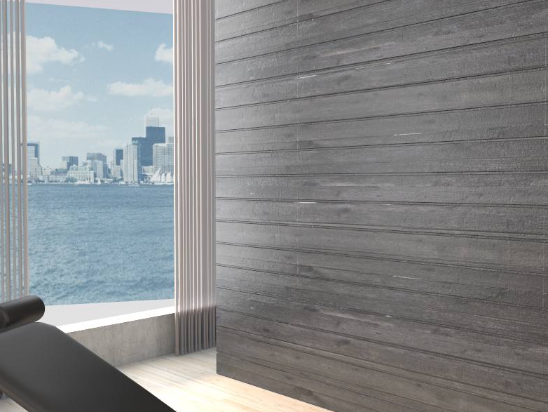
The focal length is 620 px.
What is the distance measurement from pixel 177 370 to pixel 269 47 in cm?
192

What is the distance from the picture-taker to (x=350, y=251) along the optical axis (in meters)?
2.89

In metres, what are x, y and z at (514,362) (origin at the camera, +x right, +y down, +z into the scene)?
(0.91, 0.60, 2.34)

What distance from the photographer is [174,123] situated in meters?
3.92

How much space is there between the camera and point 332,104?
2.94 metres

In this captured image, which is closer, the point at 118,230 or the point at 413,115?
the point at 413,115

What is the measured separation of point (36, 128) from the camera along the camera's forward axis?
30.7 m

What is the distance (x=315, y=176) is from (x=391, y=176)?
44cm

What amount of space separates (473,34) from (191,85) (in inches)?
81.0

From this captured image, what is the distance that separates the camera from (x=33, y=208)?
101 feet

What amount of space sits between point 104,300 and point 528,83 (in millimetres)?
31437

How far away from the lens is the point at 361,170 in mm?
2828

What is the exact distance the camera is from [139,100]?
31.9 meters

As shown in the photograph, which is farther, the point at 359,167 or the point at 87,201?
the point at 87,201

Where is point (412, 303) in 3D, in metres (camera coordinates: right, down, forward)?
(0.60, 0.42, 2.65)

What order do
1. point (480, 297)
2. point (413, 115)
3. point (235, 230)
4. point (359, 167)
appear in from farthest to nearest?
point (235, 230)
point (359, 167)
point (413, 115)
point (480, 297)

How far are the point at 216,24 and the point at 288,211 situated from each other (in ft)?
3.87

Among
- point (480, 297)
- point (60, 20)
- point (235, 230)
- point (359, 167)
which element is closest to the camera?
point (480, 297)

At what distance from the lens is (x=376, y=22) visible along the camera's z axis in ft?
9.00

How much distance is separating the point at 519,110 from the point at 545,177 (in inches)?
10.6

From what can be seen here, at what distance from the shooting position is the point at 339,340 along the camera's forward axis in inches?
116

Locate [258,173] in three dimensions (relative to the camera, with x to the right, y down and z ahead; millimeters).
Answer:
(-83, -176, 3316)

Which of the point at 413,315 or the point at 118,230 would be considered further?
the point at 118,230
